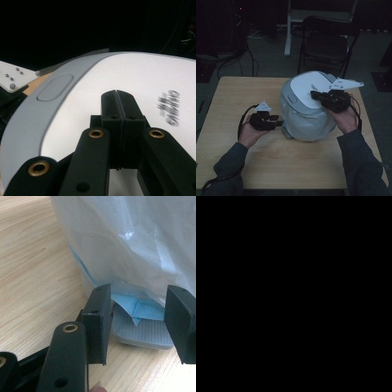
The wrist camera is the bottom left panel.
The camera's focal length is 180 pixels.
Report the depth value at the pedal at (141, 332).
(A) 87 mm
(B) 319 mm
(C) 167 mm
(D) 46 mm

(C)

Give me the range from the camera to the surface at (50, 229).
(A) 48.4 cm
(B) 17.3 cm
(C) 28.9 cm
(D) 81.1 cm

(C)

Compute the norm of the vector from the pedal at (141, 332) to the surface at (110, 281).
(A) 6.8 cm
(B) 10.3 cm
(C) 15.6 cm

(A)

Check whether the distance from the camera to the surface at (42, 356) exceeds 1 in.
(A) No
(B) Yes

(B)

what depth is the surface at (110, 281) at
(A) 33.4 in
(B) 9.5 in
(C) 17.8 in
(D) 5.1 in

(D)

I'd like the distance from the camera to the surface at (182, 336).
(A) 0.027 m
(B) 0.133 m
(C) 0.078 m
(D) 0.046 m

(C)

